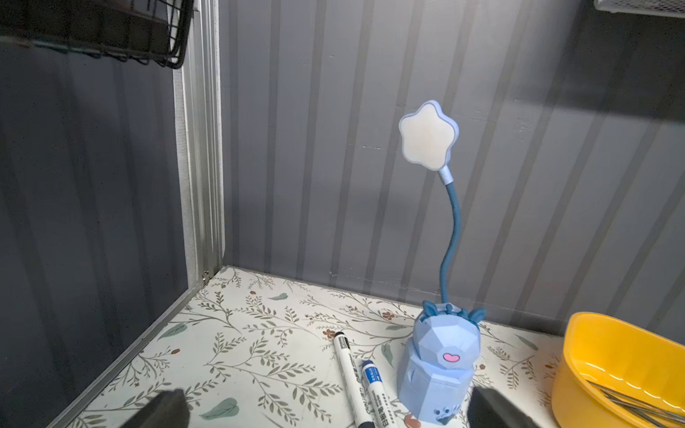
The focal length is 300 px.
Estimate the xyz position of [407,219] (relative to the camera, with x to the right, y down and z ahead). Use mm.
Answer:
(90, 8, 430)

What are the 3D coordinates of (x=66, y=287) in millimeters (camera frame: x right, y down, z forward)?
(-252, 63, 253)

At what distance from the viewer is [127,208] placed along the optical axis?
0.314 meters

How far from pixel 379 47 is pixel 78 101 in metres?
0.308

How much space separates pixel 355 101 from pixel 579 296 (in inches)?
15.49

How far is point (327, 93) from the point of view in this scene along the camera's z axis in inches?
15.32

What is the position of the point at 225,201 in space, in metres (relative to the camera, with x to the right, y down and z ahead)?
(-0.182, -0.017, 0.454)

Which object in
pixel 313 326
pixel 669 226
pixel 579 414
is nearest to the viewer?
pixel 579 414

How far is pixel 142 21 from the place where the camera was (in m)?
0.123

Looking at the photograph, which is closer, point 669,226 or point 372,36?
point 372,36

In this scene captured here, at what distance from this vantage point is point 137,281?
0.338 metres

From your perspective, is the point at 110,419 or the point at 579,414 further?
the point at 579,414

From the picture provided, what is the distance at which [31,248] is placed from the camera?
8.70 inches

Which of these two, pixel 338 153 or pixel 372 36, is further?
pixel 338 153

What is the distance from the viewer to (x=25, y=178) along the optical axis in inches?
8.41

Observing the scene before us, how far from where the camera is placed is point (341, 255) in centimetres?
46.0

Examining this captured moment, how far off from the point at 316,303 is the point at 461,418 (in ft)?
0.653

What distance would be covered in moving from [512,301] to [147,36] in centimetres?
49.7

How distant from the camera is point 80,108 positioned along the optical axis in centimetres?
25.2

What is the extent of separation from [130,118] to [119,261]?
143mm

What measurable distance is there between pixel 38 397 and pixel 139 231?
168 mm

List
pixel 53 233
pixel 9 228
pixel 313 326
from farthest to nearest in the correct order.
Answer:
pixel 313 326, pixel 53 233, pixel 9 228

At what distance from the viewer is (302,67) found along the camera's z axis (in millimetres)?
383
